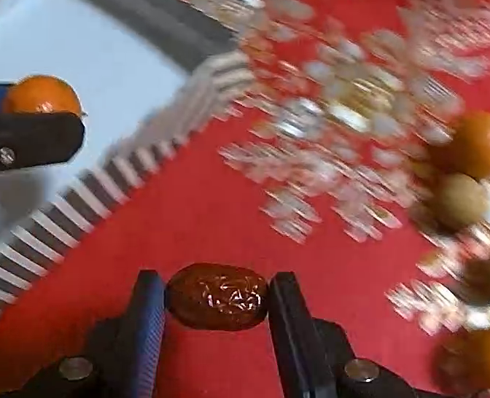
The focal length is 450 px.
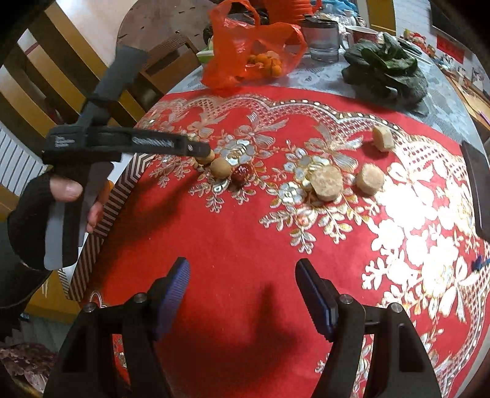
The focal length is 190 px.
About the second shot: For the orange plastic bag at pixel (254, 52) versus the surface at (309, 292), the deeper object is the orange plastic bag at pixel (254, 52).
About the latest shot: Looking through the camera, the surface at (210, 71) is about 305 millimeters away.
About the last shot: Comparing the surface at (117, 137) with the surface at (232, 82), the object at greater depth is the surface at (232, 82).
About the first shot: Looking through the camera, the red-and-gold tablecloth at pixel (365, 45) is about 241 millimeters away.
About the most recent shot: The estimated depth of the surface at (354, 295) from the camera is 127 millimeters.
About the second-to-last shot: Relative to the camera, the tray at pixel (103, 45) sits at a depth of 268 millimeters.
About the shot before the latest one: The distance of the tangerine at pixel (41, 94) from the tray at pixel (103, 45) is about 137 millimeters.
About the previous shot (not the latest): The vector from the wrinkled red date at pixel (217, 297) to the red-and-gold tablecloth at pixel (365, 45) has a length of 184 millimeters.
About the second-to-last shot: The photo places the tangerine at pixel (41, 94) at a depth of 147 millimeters.
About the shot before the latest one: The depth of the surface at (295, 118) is 225 millimeters.
